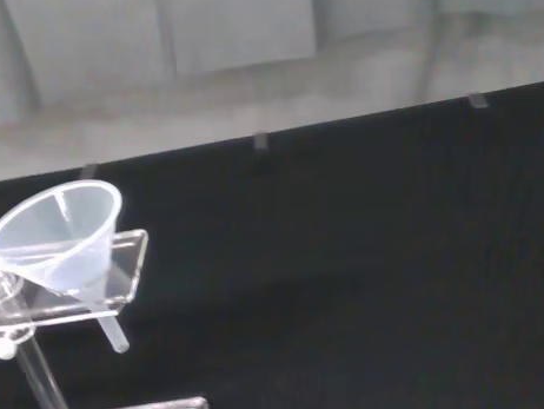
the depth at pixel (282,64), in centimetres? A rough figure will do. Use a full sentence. Measured from the camera, pixel (282,64) is 130 cm away.
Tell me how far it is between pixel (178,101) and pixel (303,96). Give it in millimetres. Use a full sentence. Pixel (178,101) and pixel (303,96) are 232 mm apart.
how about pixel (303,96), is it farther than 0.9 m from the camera Yep.
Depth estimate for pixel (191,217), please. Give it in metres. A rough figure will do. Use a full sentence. The distance from the camera to pixel (191,217) is 0.86 m.
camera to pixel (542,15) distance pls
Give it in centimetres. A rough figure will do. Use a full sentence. The depth of pixel (542,15) is 131 cm.
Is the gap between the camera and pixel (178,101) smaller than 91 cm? Nope.
